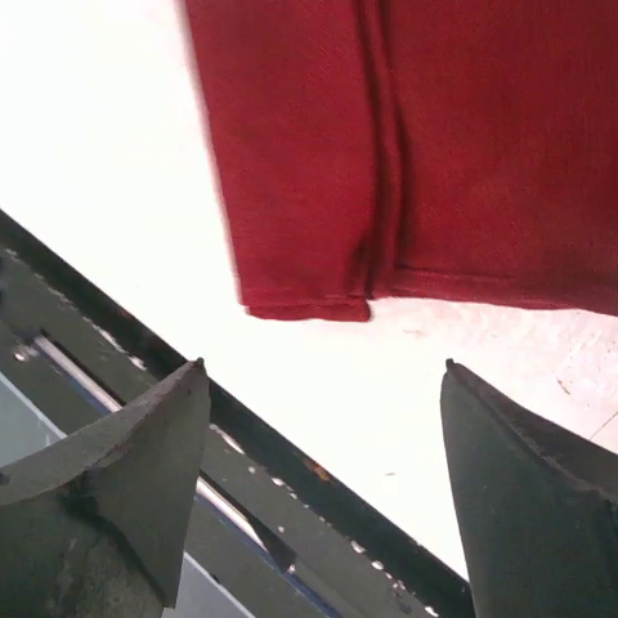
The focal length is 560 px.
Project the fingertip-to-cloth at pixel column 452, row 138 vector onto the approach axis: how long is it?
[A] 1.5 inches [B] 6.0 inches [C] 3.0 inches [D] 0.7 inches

[C] 3.0 inches

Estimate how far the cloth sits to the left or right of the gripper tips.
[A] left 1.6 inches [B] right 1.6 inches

[B] right 1.6 inches

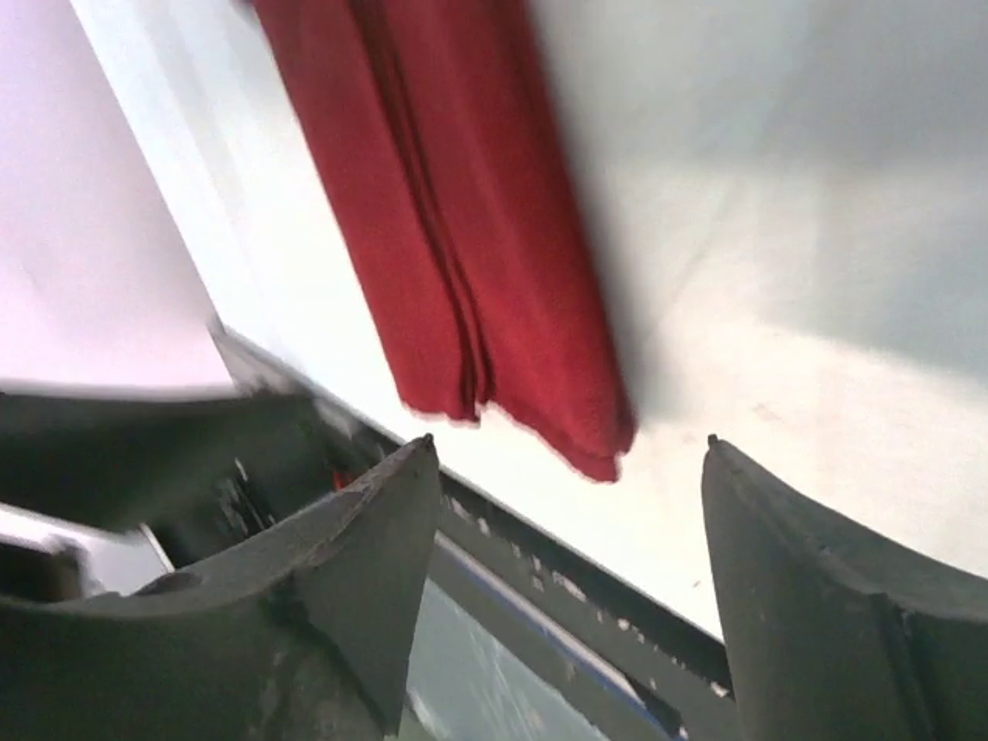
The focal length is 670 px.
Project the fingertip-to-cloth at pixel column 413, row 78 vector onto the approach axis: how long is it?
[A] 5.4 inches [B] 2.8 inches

[A] 5.4 inches

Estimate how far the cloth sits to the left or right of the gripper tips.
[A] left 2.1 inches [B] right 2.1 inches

[A] left 2.1 inches

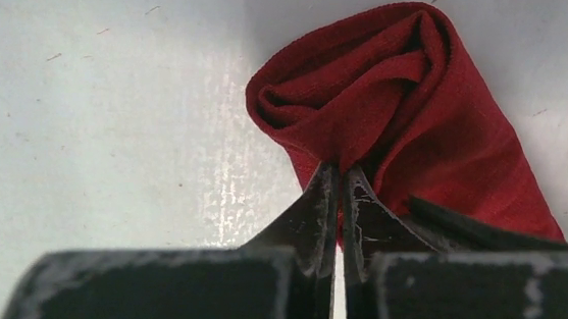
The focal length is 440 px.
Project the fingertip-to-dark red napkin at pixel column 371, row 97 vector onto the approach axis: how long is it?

0.7 inches

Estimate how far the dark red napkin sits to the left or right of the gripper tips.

right 0.4 inches

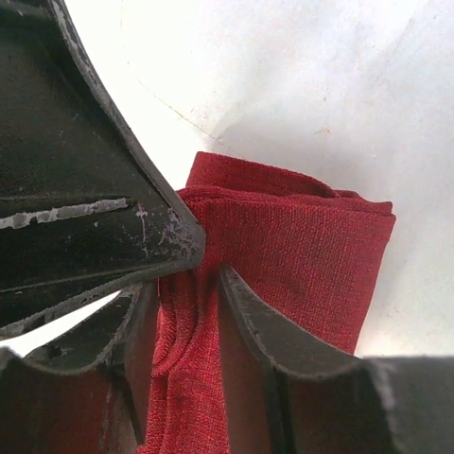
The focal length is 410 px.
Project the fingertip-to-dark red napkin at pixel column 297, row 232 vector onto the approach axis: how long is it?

0.4 inches

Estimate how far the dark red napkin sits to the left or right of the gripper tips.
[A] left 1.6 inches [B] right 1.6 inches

[B] right 1.6 inches

